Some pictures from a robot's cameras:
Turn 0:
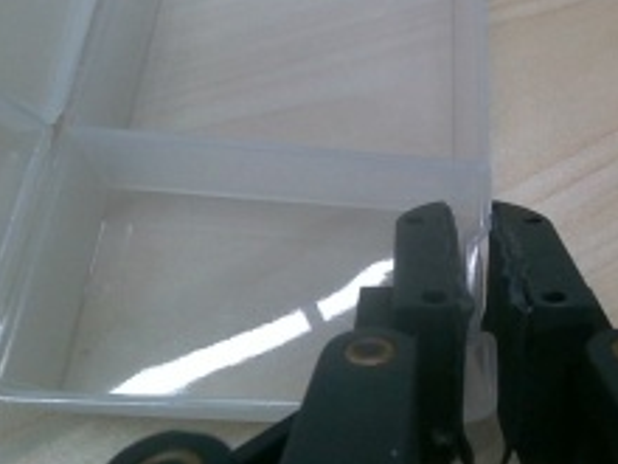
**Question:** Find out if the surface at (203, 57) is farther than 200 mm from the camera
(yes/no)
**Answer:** no

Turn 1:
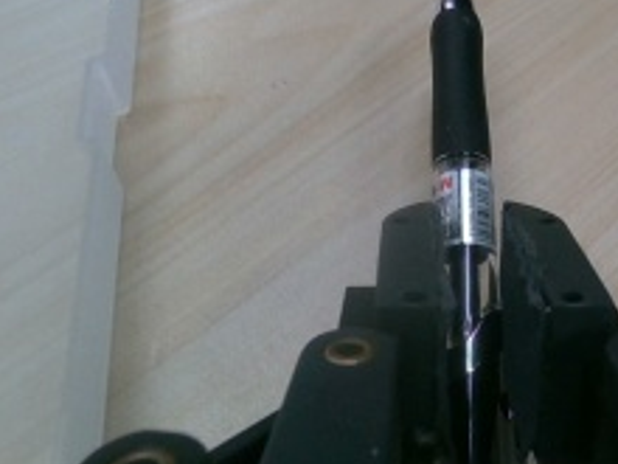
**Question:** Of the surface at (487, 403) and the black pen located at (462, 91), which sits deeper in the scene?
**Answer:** the black pen located at (462, 91)

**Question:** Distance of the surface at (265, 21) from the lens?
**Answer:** 172 mm

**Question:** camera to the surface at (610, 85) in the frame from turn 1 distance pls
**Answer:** 158 mm

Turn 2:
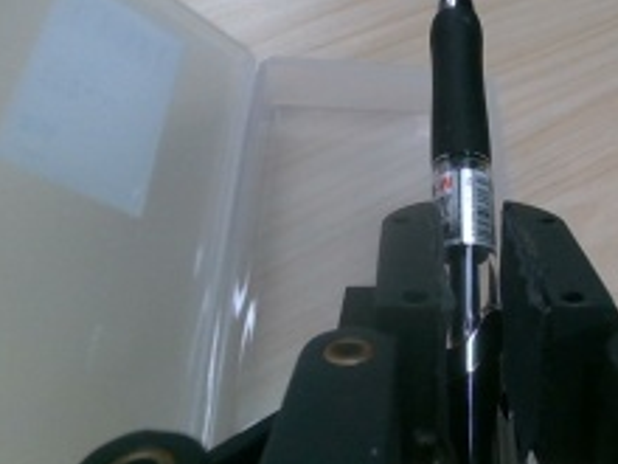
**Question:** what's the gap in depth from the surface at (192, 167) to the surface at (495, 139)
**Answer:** 36 mm

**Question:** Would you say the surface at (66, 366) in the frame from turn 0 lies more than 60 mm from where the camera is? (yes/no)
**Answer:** yes

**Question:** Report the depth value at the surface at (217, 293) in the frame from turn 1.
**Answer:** 134 mm

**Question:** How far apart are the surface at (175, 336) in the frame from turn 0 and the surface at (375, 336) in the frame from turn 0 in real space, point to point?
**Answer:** 50 mm

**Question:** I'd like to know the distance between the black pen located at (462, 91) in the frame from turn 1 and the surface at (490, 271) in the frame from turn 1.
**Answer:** 41 mm

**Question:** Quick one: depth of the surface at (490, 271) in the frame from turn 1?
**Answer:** 95 mm

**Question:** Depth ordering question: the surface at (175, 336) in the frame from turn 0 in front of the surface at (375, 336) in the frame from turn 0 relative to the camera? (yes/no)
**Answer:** no

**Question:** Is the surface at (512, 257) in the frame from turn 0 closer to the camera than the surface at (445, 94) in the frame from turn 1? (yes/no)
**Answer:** yes

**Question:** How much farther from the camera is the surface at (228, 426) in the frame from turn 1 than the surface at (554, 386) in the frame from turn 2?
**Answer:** 48 mm

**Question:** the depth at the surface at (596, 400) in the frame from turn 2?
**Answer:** 71 mm

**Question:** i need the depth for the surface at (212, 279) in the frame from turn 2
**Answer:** 165 mm

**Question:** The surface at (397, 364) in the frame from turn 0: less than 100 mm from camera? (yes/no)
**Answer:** yes

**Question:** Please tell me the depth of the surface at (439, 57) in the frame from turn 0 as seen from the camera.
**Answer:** 134 mm

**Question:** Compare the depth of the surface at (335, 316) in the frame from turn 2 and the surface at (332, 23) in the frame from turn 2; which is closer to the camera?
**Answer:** the surface at (335, 316) in the frame from turn 2

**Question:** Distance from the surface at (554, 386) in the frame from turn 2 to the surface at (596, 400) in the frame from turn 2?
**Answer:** 5 mm

